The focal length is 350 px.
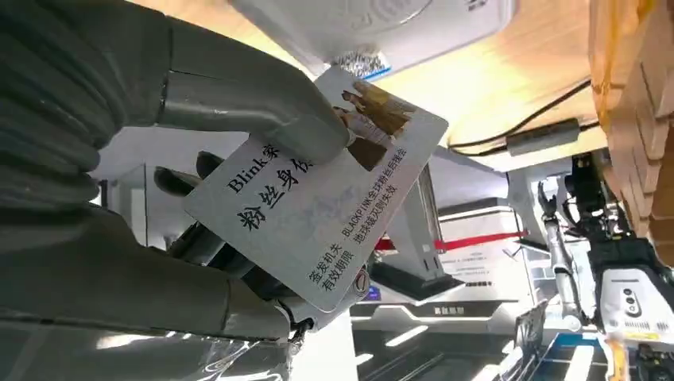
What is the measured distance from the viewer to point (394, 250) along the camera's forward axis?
1447mm

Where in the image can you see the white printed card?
(318, 214)

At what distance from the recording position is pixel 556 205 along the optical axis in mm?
2009
